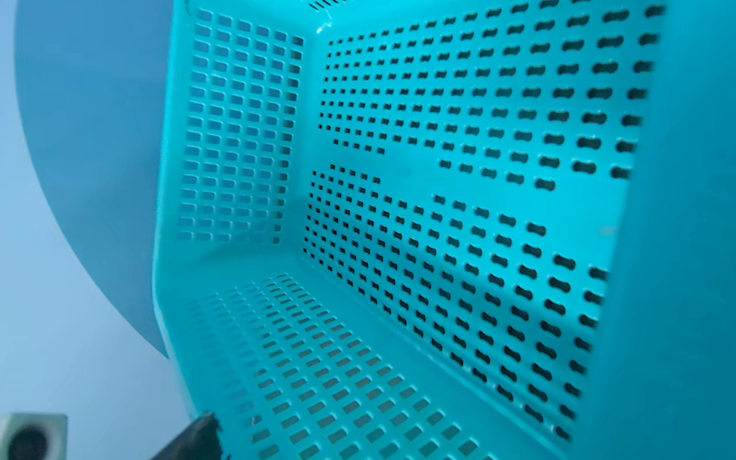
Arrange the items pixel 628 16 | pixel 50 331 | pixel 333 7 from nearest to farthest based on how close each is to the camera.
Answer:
pixel 628 16 → pixel 333 7 → pixel 50 331

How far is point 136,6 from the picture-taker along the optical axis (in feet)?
1.155

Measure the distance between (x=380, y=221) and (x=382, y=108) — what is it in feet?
0.224

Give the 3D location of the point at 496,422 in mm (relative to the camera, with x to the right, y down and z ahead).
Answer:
(57, 79, 172)

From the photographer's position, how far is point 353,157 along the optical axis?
0.928ft

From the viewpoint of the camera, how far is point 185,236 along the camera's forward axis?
31.3cm

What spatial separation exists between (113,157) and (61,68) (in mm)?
72

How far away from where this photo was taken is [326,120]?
12.23 inches

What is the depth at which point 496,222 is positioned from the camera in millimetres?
183

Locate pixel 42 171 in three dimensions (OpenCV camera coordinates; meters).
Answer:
(-0.263, -0.046, 0.350)

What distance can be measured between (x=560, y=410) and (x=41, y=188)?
40.9 centimetres

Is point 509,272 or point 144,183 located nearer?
point 509,272

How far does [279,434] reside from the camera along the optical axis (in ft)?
0.579

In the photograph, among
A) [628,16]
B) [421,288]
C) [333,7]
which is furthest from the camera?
[333,7]

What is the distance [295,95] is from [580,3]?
0.755 feet

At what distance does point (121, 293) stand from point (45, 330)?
61 millimetres

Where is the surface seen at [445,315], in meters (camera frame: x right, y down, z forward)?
(0.042, 0.042, 0.211)

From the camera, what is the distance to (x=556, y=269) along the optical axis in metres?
0.157

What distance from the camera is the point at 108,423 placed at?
0.433 meters

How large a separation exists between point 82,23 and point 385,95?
265 millimetres

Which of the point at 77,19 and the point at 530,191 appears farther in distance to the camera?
the point at 77,19

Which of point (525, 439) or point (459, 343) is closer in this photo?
point (525, 439)

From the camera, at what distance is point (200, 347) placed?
23.3 centimetres
